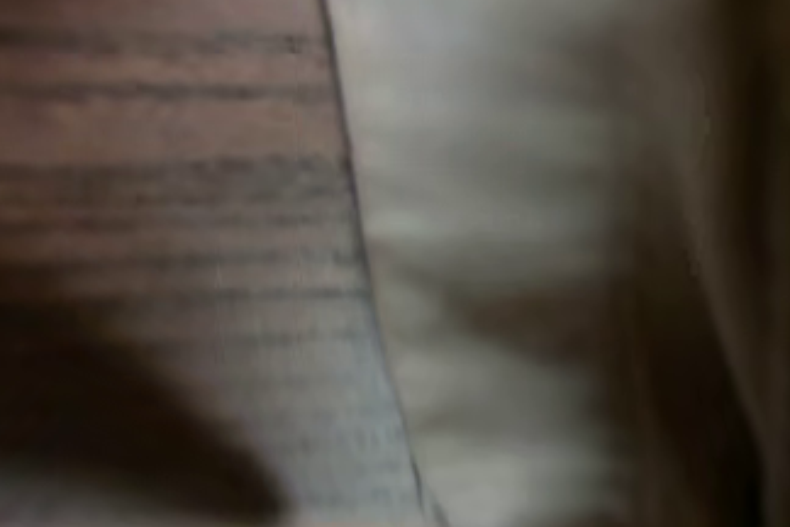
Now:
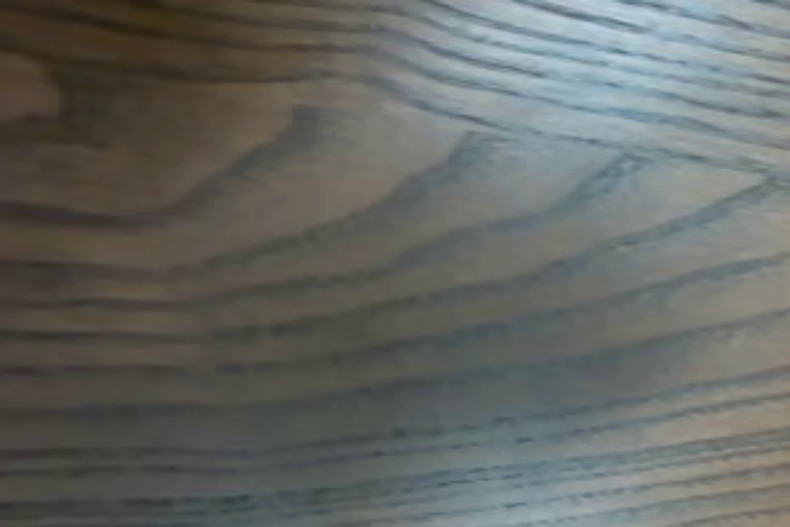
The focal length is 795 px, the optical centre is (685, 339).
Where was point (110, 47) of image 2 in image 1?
out of view
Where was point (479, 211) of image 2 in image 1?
out of view
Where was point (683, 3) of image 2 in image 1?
out of view
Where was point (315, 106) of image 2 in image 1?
out of view
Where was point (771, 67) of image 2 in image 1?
out of view
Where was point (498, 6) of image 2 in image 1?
out of view
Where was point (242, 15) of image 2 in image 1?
out of view
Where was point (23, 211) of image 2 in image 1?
out of view
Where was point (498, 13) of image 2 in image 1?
out of view
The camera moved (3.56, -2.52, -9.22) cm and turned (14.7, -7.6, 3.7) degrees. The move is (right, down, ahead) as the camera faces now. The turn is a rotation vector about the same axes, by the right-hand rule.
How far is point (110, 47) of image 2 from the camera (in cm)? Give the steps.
In image 1: out of view, so can't triangulate
Depth by eye: about 13.0 cm
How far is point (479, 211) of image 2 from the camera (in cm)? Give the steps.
In image 1: out of view, so can't triangulate
Depth by eye: about 15.8 cm
